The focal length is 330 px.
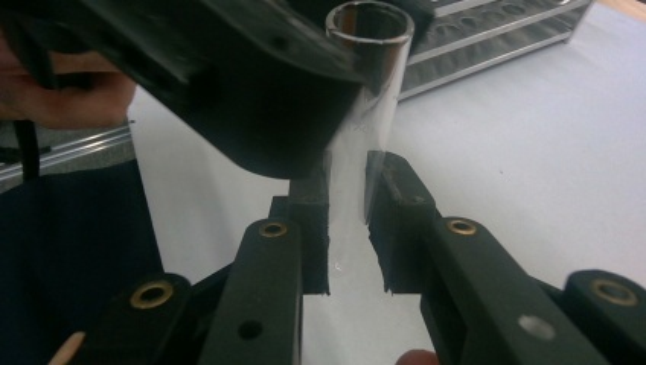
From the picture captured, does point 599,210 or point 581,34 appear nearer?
point 599,210

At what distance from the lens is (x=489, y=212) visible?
0.199 m

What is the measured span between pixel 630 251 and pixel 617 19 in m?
0.297

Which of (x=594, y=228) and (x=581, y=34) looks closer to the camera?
(x=594, y=228)

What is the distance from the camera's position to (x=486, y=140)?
236 mm

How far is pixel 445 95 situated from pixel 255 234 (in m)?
0.240

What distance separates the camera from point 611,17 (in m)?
0.346

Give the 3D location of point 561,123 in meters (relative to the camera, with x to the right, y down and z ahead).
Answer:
(0.179, -0.044, 0.246)

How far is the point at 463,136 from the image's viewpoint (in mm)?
238

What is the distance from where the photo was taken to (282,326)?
5.0 centimetres

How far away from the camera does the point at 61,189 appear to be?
270mm

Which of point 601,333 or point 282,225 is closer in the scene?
point 601,333

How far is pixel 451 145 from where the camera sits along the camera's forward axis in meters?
0.233

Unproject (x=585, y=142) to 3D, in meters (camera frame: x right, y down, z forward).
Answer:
(0.188, -0.029, 0.234)

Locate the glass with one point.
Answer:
[374,92]

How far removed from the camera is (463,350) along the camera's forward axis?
0.198 ft

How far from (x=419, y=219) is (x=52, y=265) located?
10.13 inches

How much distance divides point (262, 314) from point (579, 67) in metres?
0.357
